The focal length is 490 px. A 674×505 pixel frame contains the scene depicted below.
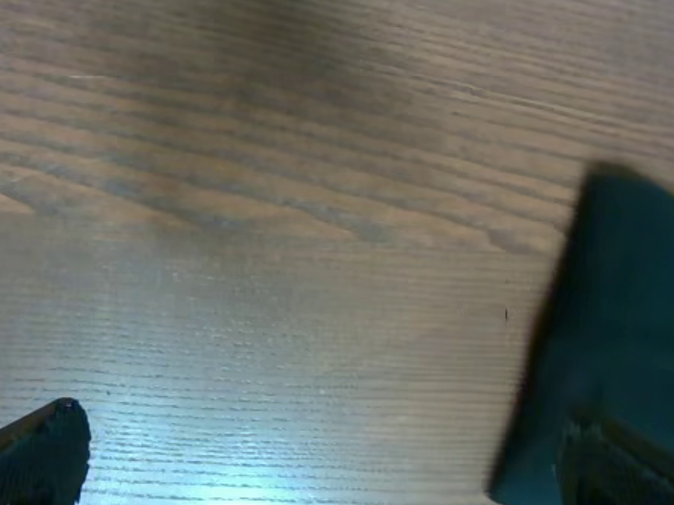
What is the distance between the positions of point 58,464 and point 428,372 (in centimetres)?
21.9

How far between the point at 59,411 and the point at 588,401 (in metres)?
0.300

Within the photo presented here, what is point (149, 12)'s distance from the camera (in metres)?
0.242

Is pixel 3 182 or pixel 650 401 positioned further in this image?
pixel 650 401

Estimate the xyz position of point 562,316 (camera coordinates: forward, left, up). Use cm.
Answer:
(30.1, -13.5, -3.8)

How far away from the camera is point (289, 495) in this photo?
0.841 feet

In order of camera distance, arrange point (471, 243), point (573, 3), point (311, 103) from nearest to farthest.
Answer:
point (311, 103)
point (471, 243)
point (573, 3)

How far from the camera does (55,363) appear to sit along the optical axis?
8.97 inches

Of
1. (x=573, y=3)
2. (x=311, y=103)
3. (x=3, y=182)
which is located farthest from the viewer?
(x=573, y=3)

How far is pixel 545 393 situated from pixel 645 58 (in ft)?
0.728

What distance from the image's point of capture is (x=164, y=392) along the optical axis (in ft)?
0.790

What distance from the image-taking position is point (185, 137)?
24.5 cm

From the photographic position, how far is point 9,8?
225 millimetres

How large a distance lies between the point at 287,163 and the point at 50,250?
0.124 m

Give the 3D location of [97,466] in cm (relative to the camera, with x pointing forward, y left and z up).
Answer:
(23.2, 11.6, -10.4)

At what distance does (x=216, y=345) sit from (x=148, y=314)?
1.45 inches

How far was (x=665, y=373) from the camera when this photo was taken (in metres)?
0.316

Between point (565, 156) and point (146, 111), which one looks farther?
point (565, 156)

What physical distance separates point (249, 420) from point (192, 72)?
0.593 ft

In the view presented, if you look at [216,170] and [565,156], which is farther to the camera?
[565,156]

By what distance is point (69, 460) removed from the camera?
3.55 inches

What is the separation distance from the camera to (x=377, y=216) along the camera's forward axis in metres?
0.272

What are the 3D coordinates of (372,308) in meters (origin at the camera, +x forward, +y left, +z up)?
(0.270, -0.019, -0.030)
